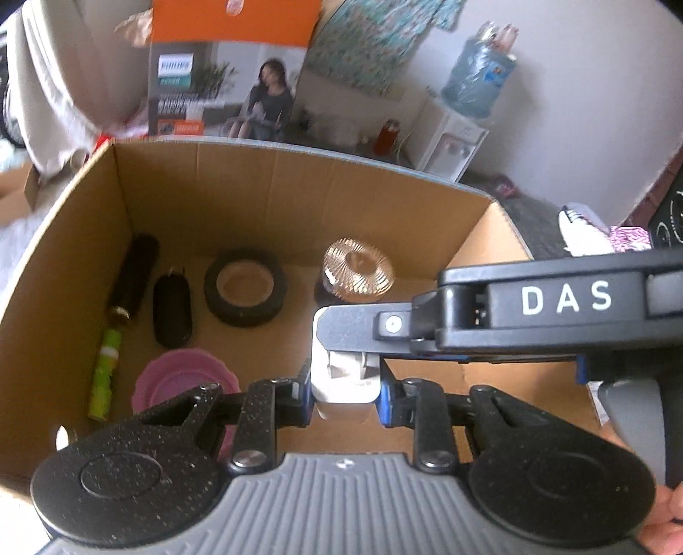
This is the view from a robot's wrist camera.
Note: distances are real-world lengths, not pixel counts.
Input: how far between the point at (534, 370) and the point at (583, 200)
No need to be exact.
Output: 2450 mm
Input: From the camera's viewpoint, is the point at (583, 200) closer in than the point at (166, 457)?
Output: no
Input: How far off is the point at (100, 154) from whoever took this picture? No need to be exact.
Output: 148 mm
